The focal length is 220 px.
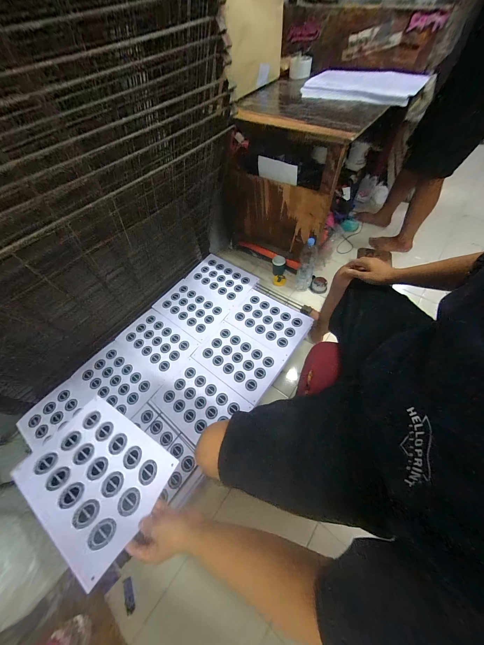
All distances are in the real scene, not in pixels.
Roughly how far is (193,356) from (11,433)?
879mm

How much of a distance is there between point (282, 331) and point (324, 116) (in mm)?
724

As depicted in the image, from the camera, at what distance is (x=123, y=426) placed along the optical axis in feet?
1.760

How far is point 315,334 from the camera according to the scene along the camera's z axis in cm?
103.2

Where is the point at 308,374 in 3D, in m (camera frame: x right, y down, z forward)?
(0.177, 0.137, 0.572)

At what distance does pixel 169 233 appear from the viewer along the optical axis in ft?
3.161

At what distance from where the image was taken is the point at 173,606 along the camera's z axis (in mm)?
675

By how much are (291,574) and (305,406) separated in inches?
10.61

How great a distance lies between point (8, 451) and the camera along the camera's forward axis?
0.899 metres

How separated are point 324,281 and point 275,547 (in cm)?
119.8

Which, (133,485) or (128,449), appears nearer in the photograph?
(133,485)

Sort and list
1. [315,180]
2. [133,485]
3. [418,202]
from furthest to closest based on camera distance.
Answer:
[418,202], [315,180], [133,485]

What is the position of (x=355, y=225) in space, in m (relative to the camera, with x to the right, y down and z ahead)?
(0.766, -0.658, 1.461)

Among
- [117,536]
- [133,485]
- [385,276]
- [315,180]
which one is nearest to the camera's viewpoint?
[117,536]

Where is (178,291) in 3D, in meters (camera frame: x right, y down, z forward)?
(-0.311, -0.152, 1.065)

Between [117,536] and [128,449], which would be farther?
[128,449]

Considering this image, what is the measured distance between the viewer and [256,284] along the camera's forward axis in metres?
1.058

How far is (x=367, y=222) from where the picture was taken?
57.84 inches

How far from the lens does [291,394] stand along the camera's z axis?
0.971 m

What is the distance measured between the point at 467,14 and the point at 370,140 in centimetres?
65.6

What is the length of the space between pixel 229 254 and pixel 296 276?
47.8 cm

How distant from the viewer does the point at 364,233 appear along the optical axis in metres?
1.459

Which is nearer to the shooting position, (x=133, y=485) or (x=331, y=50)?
(x=133, y=485)
